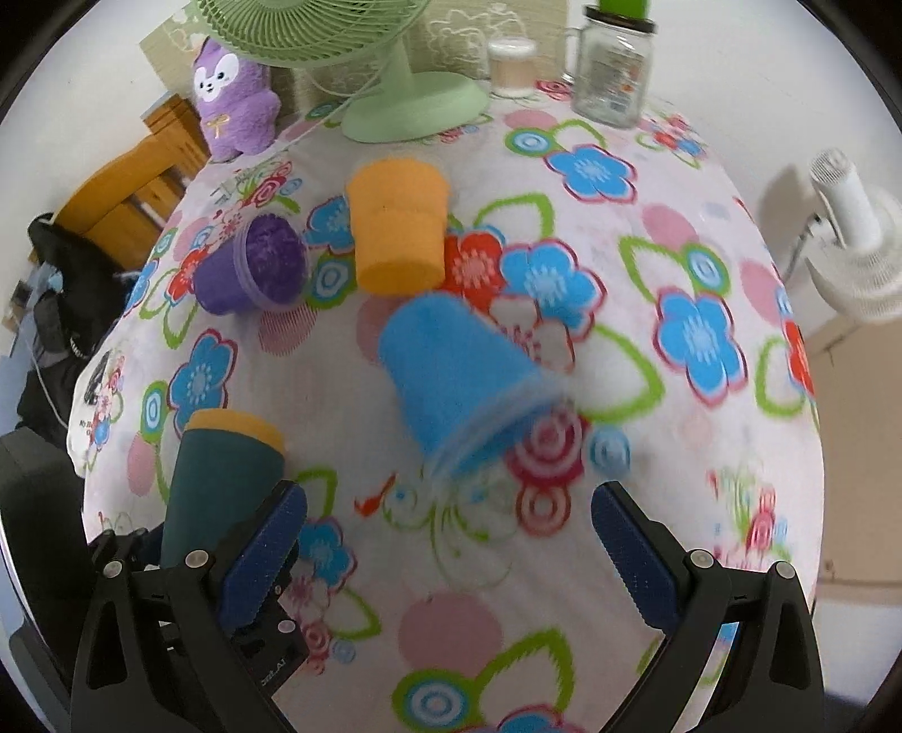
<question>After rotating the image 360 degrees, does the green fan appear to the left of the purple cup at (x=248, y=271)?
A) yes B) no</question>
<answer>B)</answer>
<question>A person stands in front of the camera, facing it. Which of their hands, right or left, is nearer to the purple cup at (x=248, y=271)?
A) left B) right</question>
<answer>B)</answer>
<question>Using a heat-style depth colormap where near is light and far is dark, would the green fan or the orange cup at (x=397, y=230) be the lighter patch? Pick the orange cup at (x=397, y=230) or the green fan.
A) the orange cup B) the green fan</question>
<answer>A)</answer>
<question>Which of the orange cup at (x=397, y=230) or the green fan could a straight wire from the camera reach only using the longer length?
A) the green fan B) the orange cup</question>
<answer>A)</answer>
